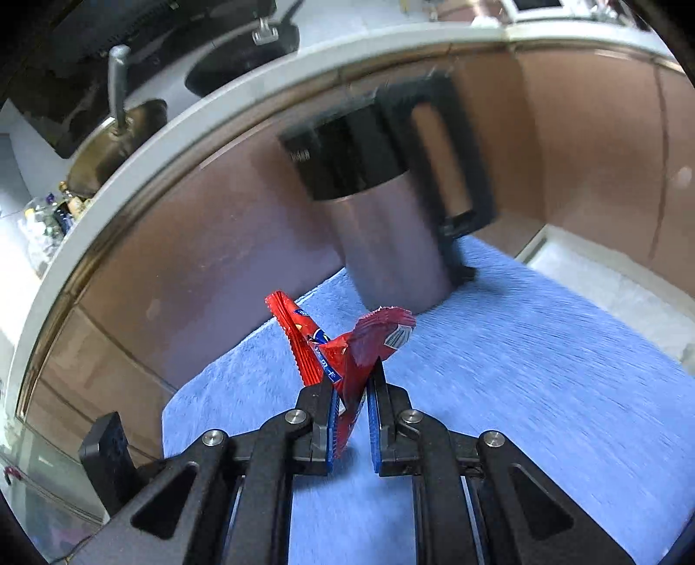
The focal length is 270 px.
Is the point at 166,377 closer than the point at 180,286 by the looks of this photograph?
No

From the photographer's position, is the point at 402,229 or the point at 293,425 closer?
the point at 293,425

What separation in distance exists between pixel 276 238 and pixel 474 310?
29.6 centimetres

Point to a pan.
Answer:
(117, 148)

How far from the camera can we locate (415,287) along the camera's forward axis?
0.288 m

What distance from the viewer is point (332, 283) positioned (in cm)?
42.2

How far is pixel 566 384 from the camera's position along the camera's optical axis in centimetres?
17.0

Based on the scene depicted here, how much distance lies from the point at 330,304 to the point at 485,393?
248 mm

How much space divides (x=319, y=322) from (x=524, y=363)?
0.876 ft

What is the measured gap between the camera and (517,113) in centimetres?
50.9

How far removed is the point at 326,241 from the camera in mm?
434

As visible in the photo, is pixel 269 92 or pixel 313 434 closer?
pixel 313 434

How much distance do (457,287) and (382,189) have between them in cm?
15.3

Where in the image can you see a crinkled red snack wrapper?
(331, 347)

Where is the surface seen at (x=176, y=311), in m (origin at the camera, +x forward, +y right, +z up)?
(0.357, -0.279, -0.025)

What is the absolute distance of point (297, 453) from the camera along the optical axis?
0.224 feet

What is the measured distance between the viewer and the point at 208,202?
1.048 feet

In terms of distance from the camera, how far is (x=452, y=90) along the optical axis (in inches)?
5.71

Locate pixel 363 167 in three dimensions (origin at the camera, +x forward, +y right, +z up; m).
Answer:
(0.212, 0.009, 0.110)
